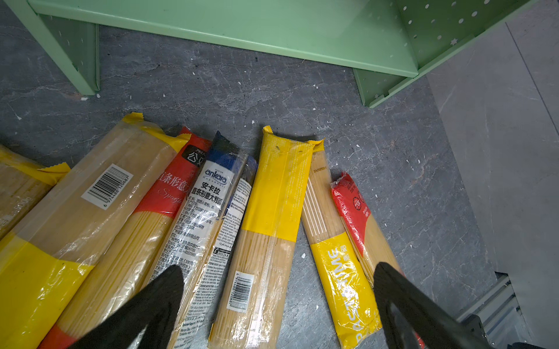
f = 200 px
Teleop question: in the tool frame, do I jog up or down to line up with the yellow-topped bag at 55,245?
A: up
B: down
B
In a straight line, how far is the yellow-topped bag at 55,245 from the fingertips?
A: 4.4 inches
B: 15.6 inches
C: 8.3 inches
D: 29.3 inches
C
